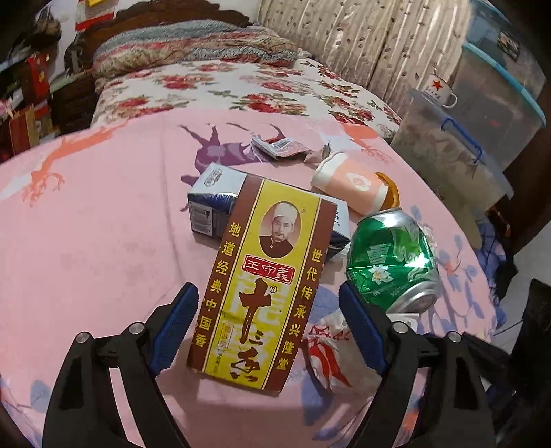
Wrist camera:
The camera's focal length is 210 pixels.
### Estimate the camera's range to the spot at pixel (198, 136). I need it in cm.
Its depth is about 27.8 cm.

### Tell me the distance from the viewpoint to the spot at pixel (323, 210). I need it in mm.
It's 123 mm away.

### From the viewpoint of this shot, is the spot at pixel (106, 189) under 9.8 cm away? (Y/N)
N.

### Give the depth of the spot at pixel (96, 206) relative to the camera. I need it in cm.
Around 16.5 cm.

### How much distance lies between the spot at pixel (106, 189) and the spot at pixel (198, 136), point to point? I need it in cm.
Around 15.5 cm.

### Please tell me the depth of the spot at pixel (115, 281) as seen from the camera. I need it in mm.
Close to 132 mm.

